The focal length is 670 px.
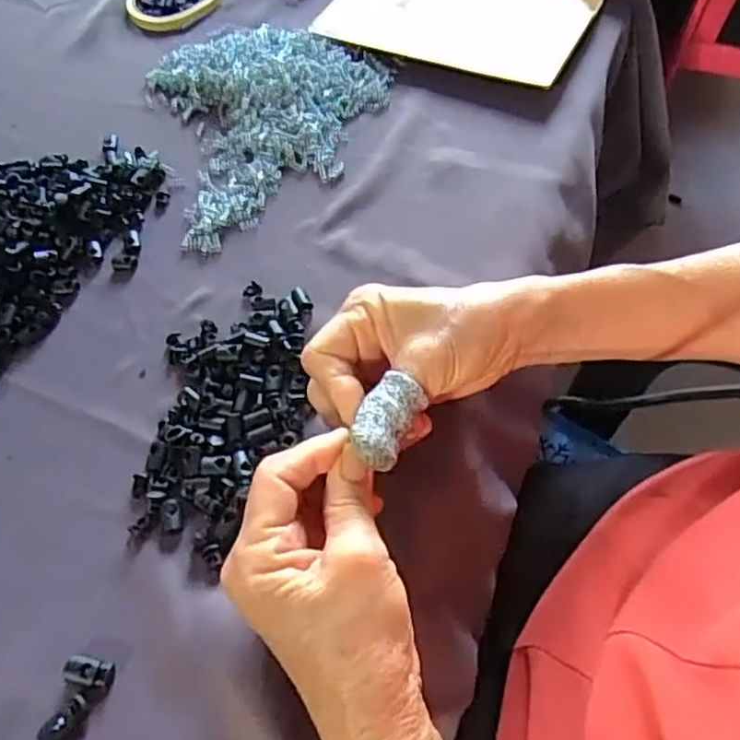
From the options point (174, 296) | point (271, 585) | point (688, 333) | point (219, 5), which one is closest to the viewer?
point (271, 585)

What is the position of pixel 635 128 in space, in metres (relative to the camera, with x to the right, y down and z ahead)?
(0.273, -0.251, 0.667)

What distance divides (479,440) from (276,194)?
0.215 meters

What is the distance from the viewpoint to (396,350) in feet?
1.012

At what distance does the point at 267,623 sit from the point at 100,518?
0.127 m

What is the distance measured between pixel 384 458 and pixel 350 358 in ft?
0.177

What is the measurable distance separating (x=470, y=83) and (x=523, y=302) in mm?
255

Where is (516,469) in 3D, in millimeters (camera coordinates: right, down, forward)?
(84, 54, 400)

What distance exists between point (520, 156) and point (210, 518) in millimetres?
319

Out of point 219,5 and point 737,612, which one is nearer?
point 737,612

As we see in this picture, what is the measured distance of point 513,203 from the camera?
17.39 inches

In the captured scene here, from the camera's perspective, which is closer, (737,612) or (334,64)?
(737,612)

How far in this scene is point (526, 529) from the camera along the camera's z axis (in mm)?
398

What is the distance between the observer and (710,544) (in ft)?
1.014

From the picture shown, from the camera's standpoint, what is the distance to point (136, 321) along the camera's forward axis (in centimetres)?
40.2

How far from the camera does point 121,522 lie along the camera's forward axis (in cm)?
33.7

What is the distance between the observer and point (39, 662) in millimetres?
312

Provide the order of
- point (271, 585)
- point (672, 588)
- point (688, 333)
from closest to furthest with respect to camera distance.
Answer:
point (271, 585) < point (672, 588) < point (688, 333)

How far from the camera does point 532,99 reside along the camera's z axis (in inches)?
19.10

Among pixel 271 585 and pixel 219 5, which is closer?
pixel 271 585

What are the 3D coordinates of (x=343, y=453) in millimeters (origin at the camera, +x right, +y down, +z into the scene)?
(-12, 34, 296)

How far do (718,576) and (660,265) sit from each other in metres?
0.149

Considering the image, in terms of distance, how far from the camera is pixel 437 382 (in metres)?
0.304
